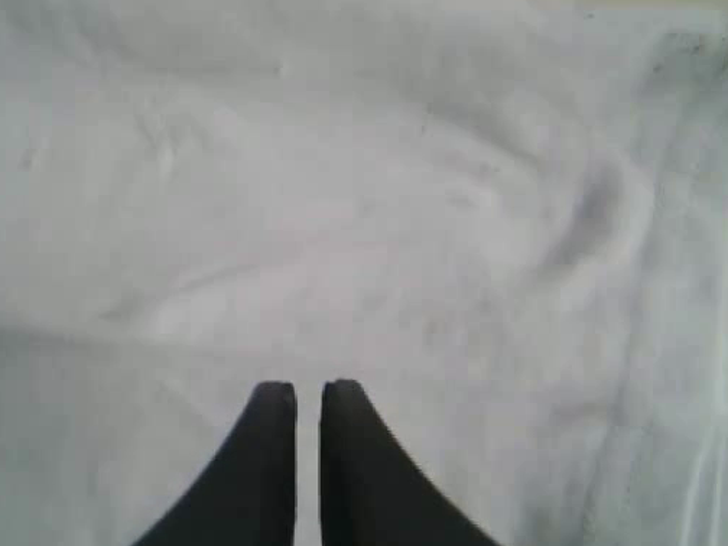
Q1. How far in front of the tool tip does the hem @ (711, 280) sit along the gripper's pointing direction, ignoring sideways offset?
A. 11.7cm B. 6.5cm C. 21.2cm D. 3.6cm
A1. B.

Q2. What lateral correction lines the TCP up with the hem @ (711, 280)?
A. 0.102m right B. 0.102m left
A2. A.

